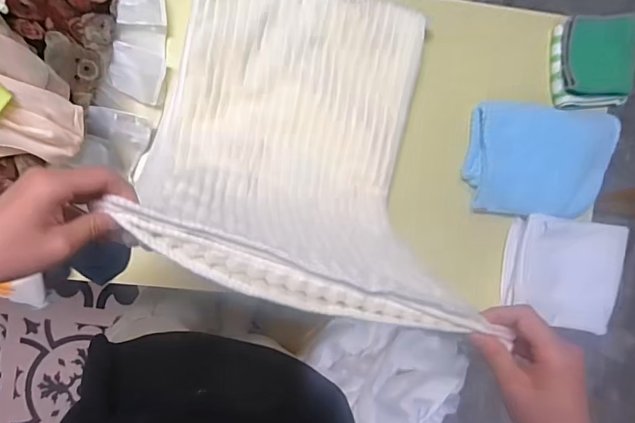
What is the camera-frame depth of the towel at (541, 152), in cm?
74.8
